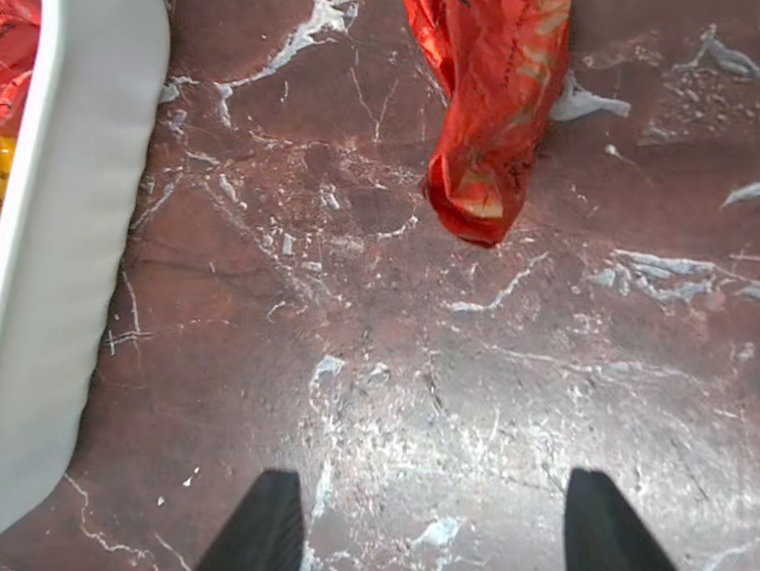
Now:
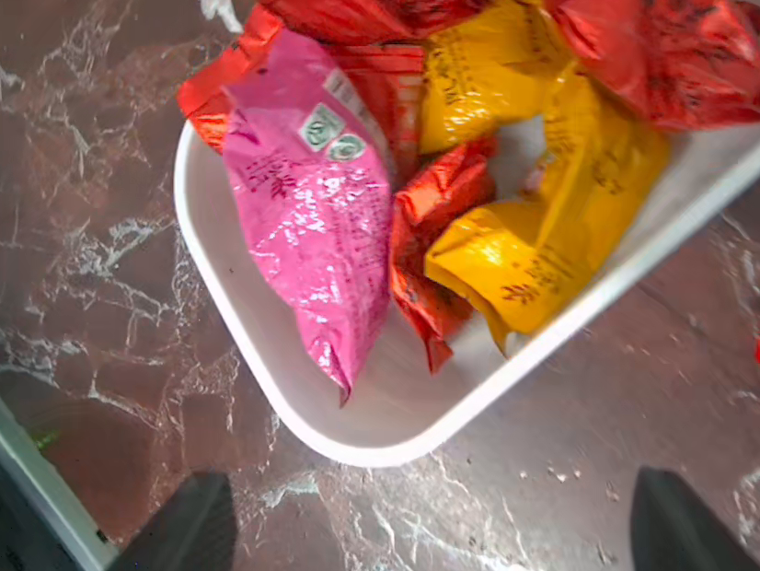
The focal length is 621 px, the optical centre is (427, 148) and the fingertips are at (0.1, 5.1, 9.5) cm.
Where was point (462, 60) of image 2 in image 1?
out of view
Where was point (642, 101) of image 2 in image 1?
out of view
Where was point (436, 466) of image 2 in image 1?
[97, 543]
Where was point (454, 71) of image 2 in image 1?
out of view
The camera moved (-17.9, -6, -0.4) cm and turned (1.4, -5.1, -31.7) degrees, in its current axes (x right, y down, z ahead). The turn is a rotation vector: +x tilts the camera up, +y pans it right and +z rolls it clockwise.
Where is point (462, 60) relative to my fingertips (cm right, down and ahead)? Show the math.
In image 1: out of view, so can't triangulate
Depth by eye ~ 25.6 cm
Right of the camera ~ 1.4 cm
Down from the camera ~ -3.4 cm
From the fingertips = (right, down, depth) - fingertips = (1.4, -3.4, 25.6) - (0.1, 5.1, 9.5) = (1.3, -8.5, 16.1) cm
Would the fingertips close on that exact spot? no
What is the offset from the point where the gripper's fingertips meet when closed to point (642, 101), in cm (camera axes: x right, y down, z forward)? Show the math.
In image 1: out of view, so can't triangulate
Depth by eye ~ 21.3 cm
Right of the camera = (x - centre x) * depth / focal length = (642 - 427) * 21.3 / 621 = 7.4 cm
Down from the camera = (y - centre y) * depth / focal length = (101 - 148) * 21.3 / 621 = -1.6 cm
From the fingertips = (right, down, depth) - fingertips = (7.4, -1.6, 21.3) - (0.1, 5.1, 9.5) = (7.3, -6.7, 11.8) cm
Would the fingertips close on that exact spot? no
